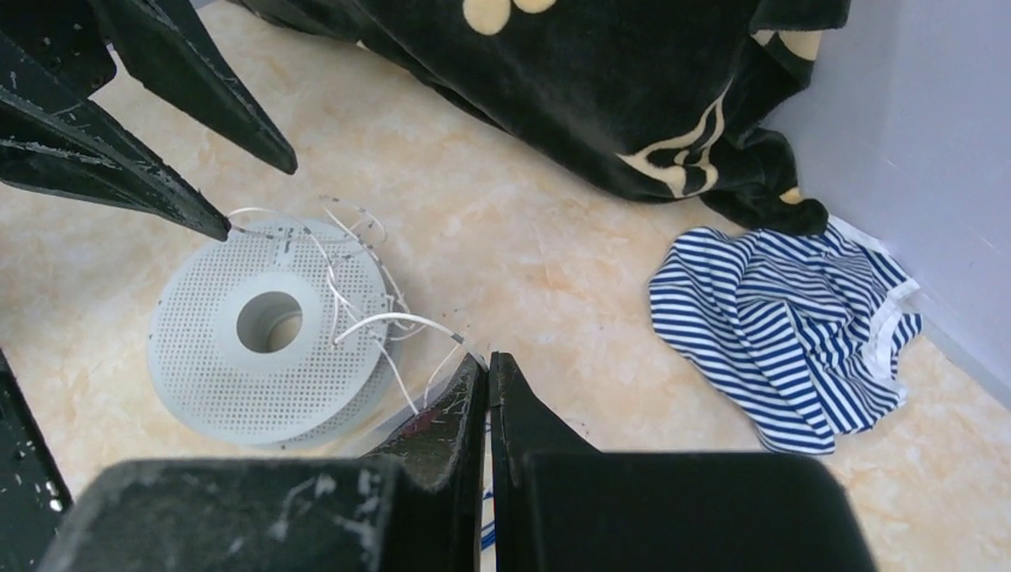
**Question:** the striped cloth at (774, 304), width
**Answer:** Somewhere near 21.9 centimeters.

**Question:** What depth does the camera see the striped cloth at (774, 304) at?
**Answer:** Around 46.1 centimeters.

